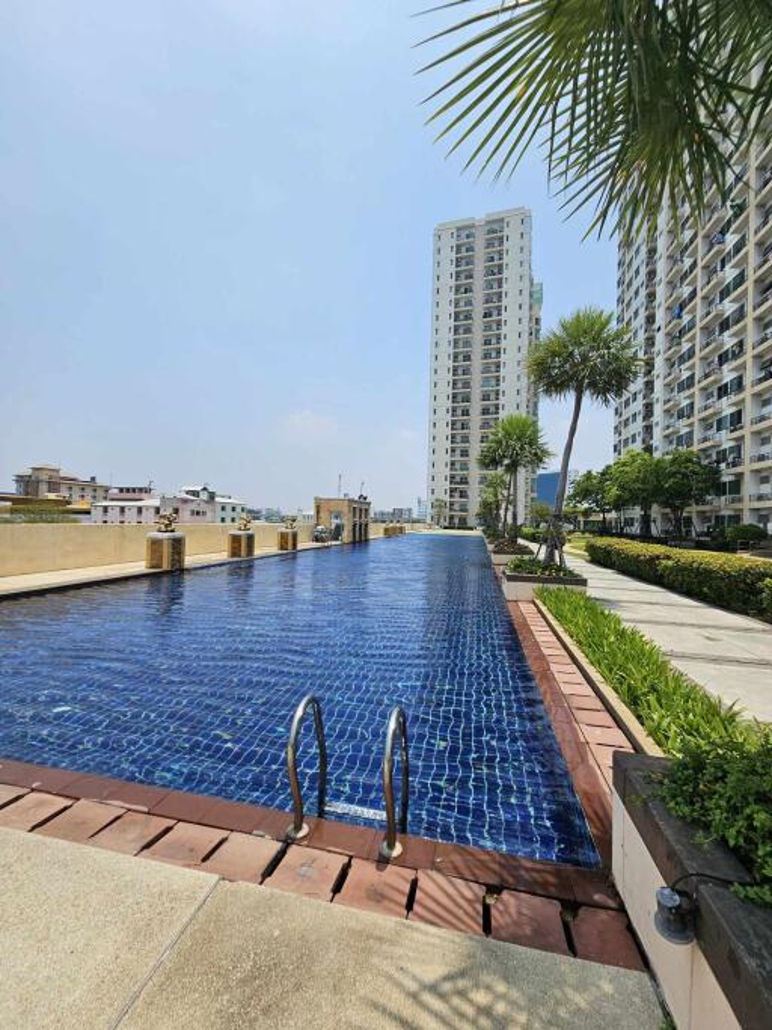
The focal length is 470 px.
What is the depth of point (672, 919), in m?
1.500
